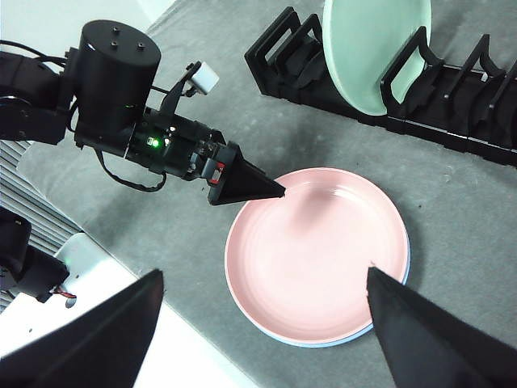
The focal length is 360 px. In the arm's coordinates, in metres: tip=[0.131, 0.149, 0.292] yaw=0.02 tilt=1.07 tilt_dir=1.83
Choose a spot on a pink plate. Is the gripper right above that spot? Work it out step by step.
Pink plate: at (302, 248)
Spot straight below the gripper: below the picture
Gap right in the picture: about -0.064 m
Gap up in the picture: about 0.158 m
Picture right, in the arm's axes = (cos(yaw), sin(yaw)) = (cos(0.02), sin(0.02)) = (1.000, 0.020)
Picture up, in the arm's axes = (-sin(yaw), cos(yaw)) = (-0.020, 1.000)
Move = gap right * picture right + gap up * picture up = -0.064 * (1.000, 0.020) + 0.158 * (-0.020, 1.000) = (-0.067, 0.157) m
Goal = tip + move = (0.131, 0.149) + (-0.067, 0.157) = (0.064, 0.306) m
Distance to move = sqrt((-0.067)^2 + 0.157^2) = 0.171 m
Lined up (within 0.02 m)? 0.171 >= 0.02, so no
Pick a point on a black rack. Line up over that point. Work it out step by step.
Black rack: at (460, 108)
Spot straight below the gripper: below the picture
Gap right in the picture: about 0.145 m
Gap up in the picture: about 0.286 m
Picture right, in the arm's axes = (cos(yaw), sin(yaw)) = (cos(0.02), sin(0.02)) = (1.000, 0.020)
Picture up, in the arm's axes = (-sin(yaw), cos(yaw)) = (-0.020, 1.000)
Move = gap right * picture right + gap up * picture up = 0.145 * (1.000, 0.020) + 0.286 * (-0.020, 1.000) = (0.139, 0.289) m
Goal = tip + move = (0.131, 0.149) + (0.139, 0.289) = (0.270, 0.438) m
Distance to move = sqrt(0.139^2 + 0.289^2) = 0.321 m
Already lined up (within 0.02 m)? 0.321 >= 0.02, so no
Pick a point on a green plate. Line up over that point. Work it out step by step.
Green plate: at (365, 31)
Spot straight below the gripper: below the picture
Gap right in the picture: about 0.064 m
Gap up in the picture: about 0.364 m
Picture right, in the arm's axes = (cos(yaw), sin(yaw)) = (cos(0.02), sin(0.02)) = (1.000, 0.020)
Picture up, in the arm's axes = (-sin(yaw), cos(yaw)) = (-0.020, 1.000)
Move = gap right * picture right + gap up * picture up = 0.064 * (1.000, 0.020) + 0.364 * (-0.020, 1.000) = (0.057, 0.365) m
Goal = tip + move = (0.131, 0.149) + (0.057, 0.365) = (0.188, 0.514) m
Distance to move = sqrt(0.057^2 + 0.365^2) = 0.369 m
Already lined up (within 0.02 m)? 0.369 >= 0.02, so no
